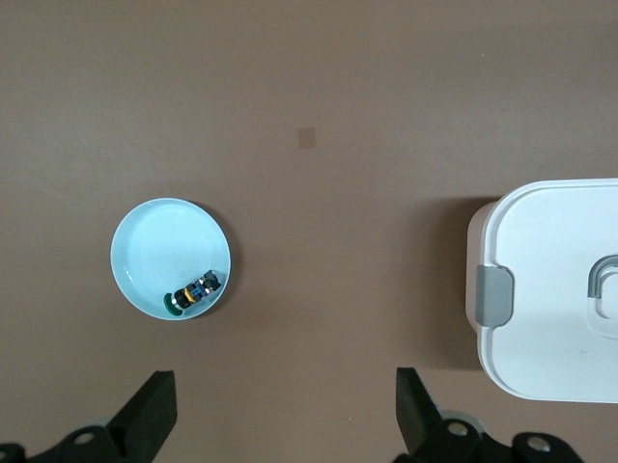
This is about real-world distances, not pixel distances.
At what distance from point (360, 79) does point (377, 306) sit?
0.326 m

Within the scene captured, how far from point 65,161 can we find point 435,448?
0.648 metres

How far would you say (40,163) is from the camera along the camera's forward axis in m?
0.572

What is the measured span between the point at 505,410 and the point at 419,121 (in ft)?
1.460

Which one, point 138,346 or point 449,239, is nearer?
point 449,239

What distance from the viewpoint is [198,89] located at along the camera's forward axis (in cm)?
54.0

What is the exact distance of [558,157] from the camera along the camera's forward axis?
0.511 m

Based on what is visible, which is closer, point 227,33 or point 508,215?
point 508,215

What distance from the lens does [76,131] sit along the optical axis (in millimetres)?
562

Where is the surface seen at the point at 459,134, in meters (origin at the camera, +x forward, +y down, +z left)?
(0.519, -0.141, -0.205)

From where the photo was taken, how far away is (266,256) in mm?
559

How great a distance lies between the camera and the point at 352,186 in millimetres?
538

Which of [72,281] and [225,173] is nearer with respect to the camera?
[225,173]

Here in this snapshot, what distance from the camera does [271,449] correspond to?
59.2cm

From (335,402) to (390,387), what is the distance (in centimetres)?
8.8

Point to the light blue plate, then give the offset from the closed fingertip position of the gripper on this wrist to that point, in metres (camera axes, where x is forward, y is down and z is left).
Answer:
(150, 251), offset (0.408, -0.038, 0.238)

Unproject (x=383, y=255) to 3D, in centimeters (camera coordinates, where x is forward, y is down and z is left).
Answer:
(54.5, 2.8, -10.4)

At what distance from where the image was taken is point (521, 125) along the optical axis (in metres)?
0.511
